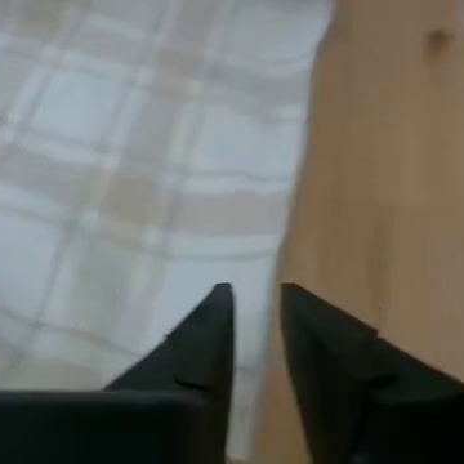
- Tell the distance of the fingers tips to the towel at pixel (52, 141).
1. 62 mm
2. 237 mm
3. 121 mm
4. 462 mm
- 3
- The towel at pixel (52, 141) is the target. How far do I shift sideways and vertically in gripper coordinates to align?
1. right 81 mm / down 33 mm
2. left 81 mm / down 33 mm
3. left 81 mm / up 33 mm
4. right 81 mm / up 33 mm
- 3
